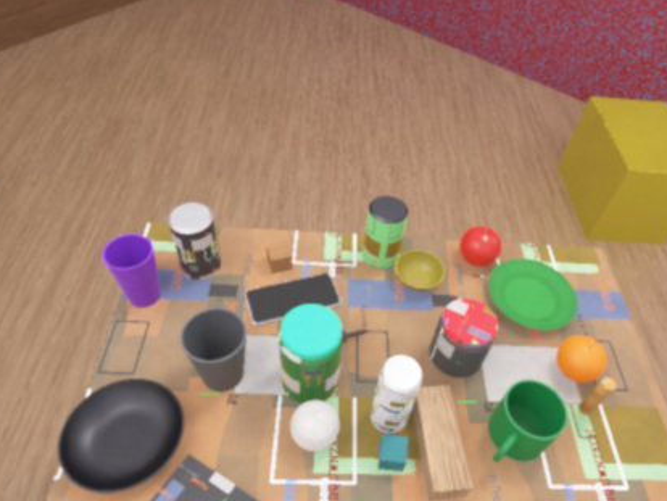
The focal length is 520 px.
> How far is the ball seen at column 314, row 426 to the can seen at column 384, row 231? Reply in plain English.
It comes to 33.6 cm.
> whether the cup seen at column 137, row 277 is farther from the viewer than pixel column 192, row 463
Yes.
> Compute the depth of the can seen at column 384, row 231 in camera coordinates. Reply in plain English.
Around 84.7 cm.
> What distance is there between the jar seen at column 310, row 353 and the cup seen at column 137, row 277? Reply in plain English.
Close to 30.7 cm.
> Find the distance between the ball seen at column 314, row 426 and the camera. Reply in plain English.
66.0 cm or so.
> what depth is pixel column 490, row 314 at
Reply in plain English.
It's 74.2 cm away.
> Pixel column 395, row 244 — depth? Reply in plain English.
Looks like 87.6 cm.
